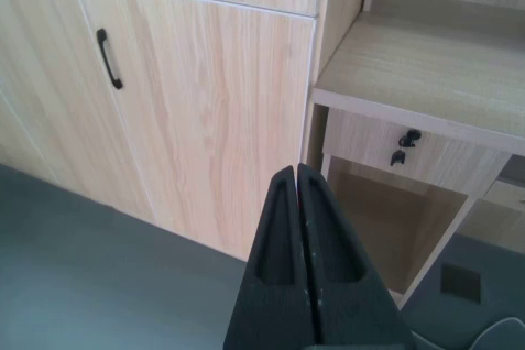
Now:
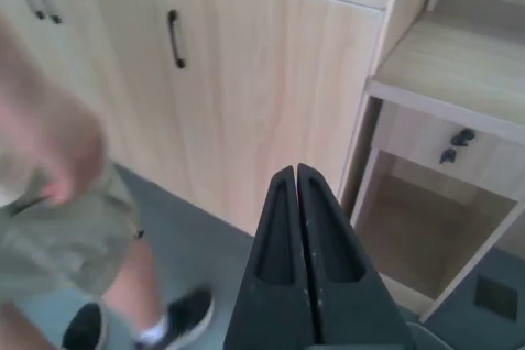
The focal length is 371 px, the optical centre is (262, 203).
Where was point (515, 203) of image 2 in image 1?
[466, 196]
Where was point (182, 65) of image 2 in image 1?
[119, 85]
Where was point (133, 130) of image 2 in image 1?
[79, 155]
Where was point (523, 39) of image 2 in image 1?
[457, 33]
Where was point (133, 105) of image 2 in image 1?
[75, 129]
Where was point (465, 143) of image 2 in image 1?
[412, 144]
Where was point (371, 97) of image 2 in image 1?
[316, 105]
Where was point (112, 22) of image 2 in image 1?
[38, 45]
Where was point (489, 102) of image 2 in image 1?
[430, 102]
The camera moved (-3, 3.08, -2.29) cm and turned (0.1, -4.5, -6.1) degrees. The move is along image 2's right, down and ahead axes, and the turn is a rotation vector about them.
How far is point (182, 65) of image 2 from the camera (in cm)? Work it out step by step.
Same point in image 1: (119, 85)
Lens distortion: small
Corrected for the turn = (119, 85) rotated by (-0.1, 4.5, 6.1) degrees = (164, 76)
Shift in x = 164 - 182 = -18 px
Pixels from centre = 164 - 262 = -98 px
Depth = (focal length × move right - pixels from centre × move ahead) / shift = (371 × (-3) - (-98) × (-2.29)) / (-18) = (-1113 - 224.42) / (-18) = -1337.42 / (-18) = 74.3 cm
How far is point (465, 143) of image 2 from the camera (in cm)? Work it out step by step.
Same point in image 1: (412, 144)
Lens distortion: small
Corrected for the turn = (412, 144) rotated by (-0.1, 4.5, 6.1) degrees = (453, 161)
Shift in y = 161 - 143 = 18 px
Pixels from centre = 161 - 203 = -42 px
Depth = (focal length × move down - pixels from centre × move ahead) / shift = (371 × 3.08 - (-42) × (-2.29)) / 18 = (1142.68 - 96.18) / 18 = 1046.5 / 18 = 58.1 cm
